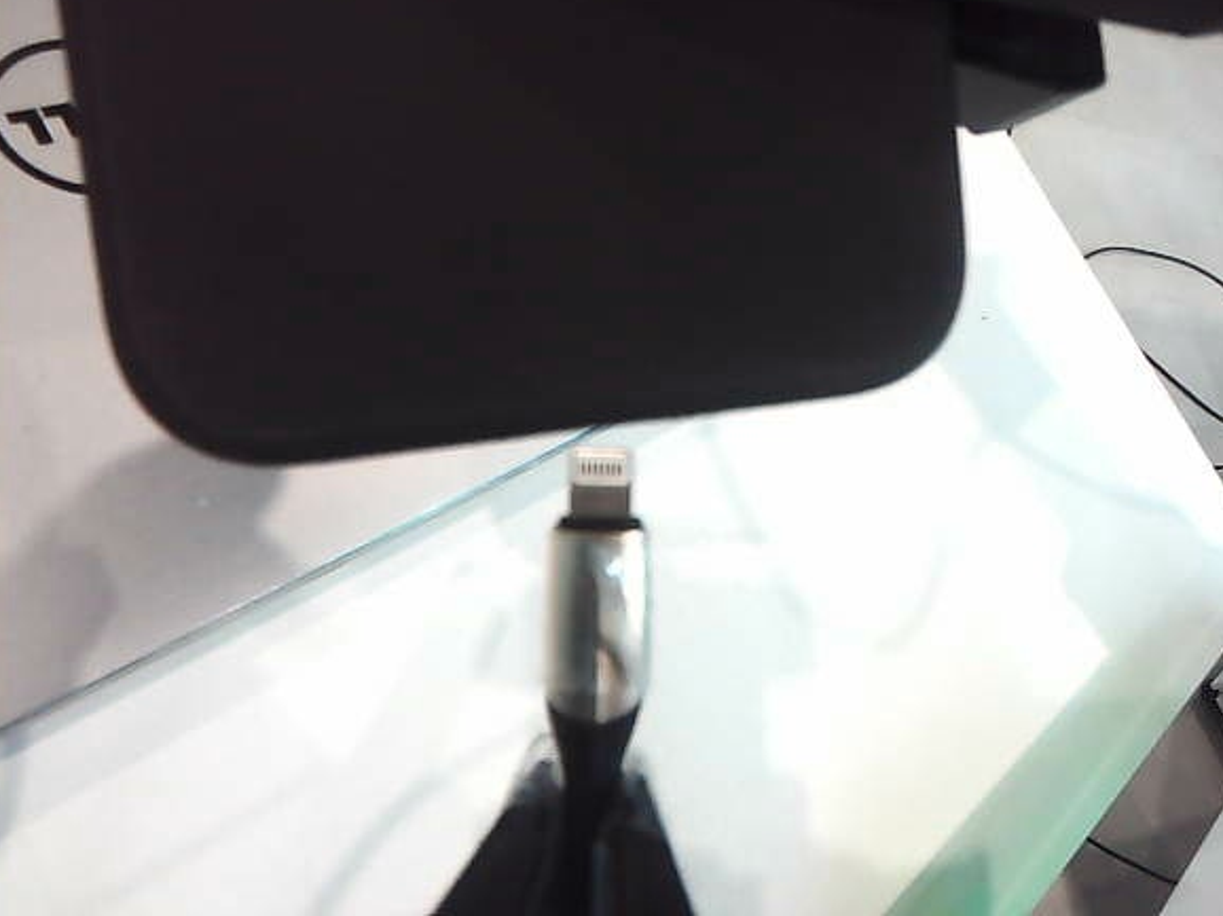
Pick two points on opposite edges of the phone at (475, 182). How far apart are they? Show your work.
Physical span ~ 7.6 cm
Edges: (85, 182), (957, 182)
Span in the image = 957 - 85 = 872 px
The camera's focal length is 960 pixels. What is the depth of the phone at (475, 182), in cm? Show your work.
Distance from the camera = focal length * physical span / span in the image = 960 * 7.6 / 872 = 8.4 cm
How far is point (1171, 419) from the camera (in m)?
0.423
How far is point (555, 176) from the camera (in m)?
0.084
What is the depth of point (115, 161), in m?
0.074
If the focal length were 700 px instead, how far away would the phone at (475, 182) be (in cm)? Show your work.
Distance from the camera = focal length * physical span / span in the image = 700 * 7.6 / 872 = 6.1 cm
